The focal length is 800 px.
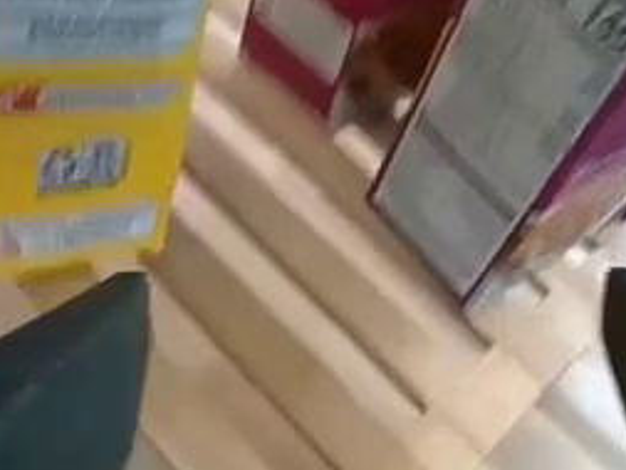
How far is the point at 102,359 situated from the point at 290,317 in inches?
4.35

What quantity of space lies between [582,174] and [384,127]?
0.081 meters

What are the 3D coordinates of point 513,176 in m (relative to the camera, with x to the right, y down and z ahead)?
(0.044, -0.013, 0.175)

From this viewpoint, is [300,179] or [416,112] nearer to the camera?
[416,112]

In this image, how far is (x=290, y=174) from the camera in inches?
8.79

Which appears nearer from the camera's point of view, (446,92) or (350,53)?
(446,92)

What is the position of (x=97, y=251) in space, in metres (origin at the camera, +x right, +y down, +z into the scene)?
(-0.049, 0.003, 0.183)

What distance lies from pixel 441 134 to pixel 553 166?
30 millimetres

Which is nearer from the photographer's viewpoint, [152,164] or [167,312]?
[152,164]

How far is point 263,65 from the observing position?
23.7 centimetres

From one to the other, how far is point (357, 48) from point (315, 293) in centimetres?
6.4

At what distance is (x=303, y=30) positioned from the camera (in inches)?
8.45

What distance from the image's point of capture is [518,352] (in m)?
0.204

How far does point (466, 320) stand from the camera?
0.678 ft

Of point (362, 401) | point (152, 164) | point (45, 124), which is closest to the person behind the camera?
point (45, 124)

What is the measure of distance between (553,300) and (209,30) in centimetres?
13.3

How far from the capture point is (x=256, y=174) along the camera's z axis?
0.220 m

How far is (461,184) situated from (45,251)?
0.095 meters

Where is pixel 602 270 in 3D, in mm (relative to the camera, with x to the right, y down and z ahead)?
(82, 10, 229)

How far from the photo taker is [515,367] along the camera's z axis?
20.2 centimetres

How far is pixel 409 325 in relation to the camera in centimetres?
20.1

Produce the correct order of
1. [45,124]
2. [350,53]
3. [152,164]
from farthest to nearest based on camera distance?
[350,53], [152,164], [45,124]

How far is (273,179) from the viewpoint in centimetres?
22.0
